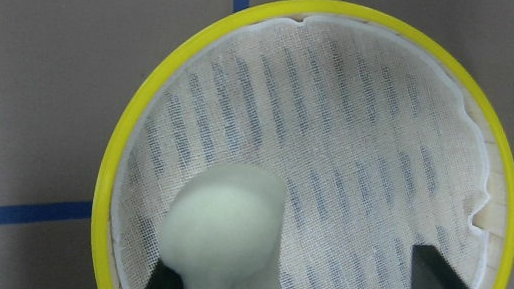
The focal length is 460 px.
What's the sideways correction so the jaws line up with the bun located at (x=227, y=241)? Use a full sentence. With respect to the gripper tips, the lateral displacement of the bun located at (x=227, y=241) is 24 millimeters left.
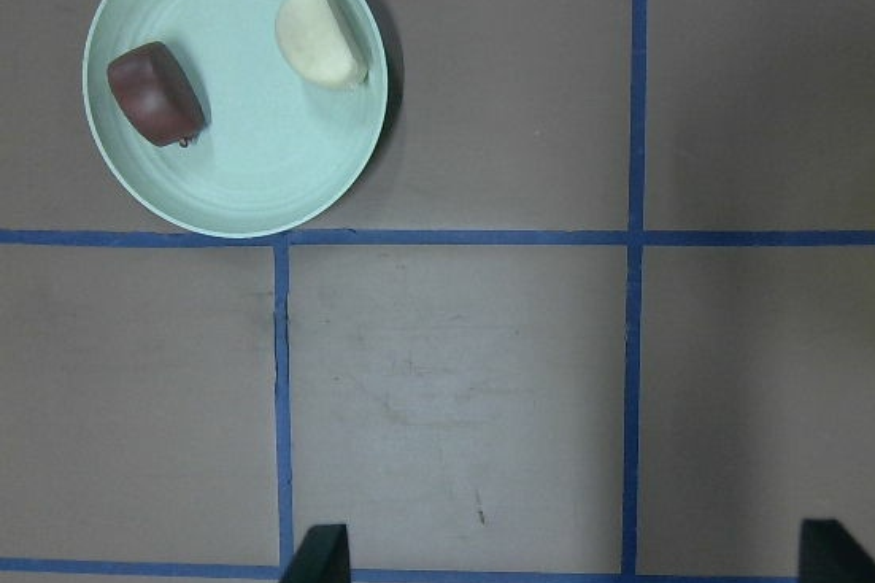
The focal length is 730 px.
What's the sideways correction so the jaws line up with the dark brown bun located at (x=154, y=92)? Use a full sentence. With respect to the gripper tips, the lateral displacement of the dark brown bun located at (x=154, y=92) is 235 millimeters left.
